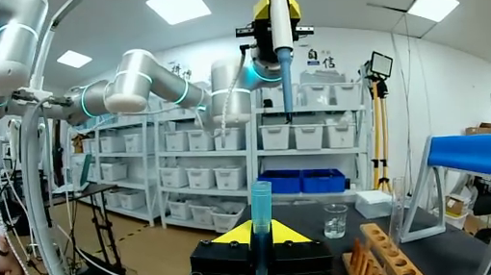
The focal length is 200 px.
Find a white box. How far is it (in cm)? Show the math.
Pixel: (309, 135)
Endpoints: (295, 137), (322, 137)
Size in pixels = 322 - 295 = 27 px
Real size ≈ 25.4 cm
Depth = focal length · real size / size in pixels = 200 · 25.4 / 27 = 188.1 cm
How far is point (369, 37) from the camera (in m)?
2.28
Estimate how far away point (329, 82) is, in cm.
238.3
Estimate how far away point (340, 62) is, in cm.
236.3
